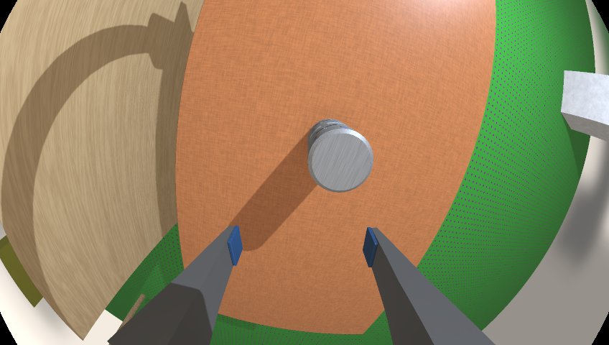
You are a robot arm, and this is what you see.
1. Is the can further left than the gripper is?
no
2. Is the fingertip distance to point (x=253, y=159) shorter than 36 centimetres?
yes
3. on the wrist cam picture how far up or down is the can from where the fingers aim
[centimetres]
up 2.3 centimetres
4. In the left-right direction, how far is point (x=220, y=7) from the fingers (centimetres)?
left 13.3 centimetres
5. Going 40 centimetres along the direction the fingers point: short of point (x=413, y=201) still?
no
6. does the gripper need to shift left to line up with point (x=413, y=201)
no
